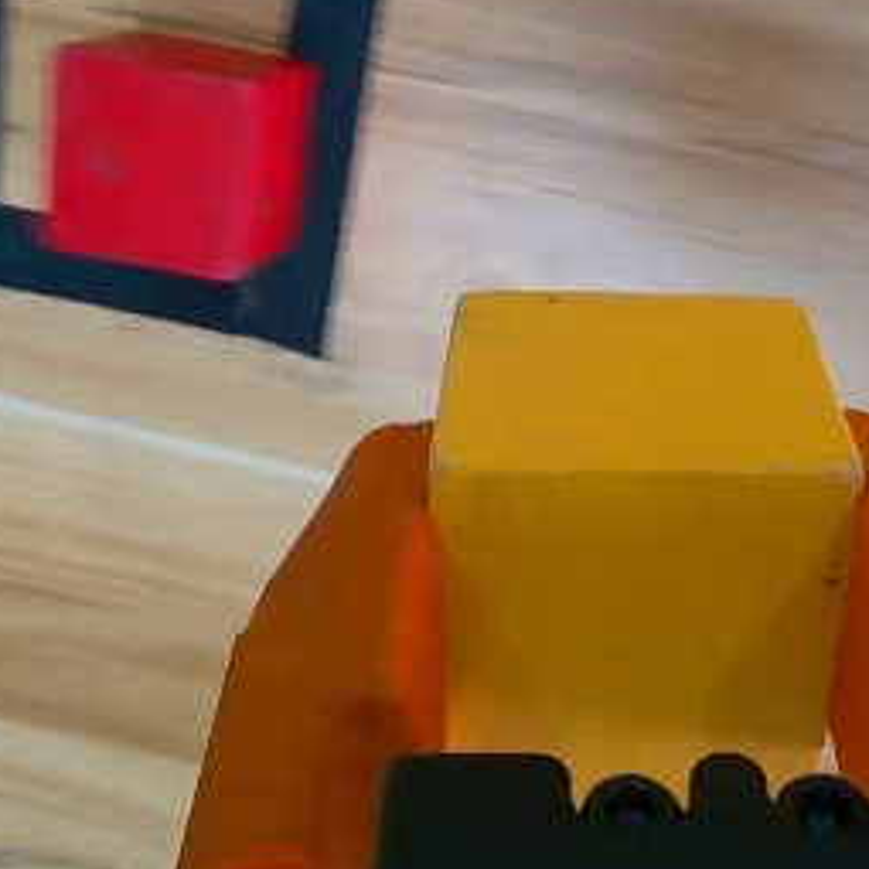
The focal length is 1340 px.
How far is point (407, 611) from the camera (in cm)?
11.3
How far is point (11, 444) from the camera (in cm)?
32.6
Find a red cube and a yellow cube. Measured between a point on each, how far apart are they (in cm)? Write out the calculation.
Red cube: pixel (178, 172), depth ≈ 25.8 cm
Yellow cube: pixel (649, 471), depth ≈ 12.3 cm
Gap across the image ≈ 9.7 cm
Depth gap = 25.8 − 12.3 = 13.5 cm
Total distance = √(gap across the image² + depth gap²) = √(9.7² + 13.5²) = 16.6 cm
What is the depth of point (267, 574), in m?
0.331
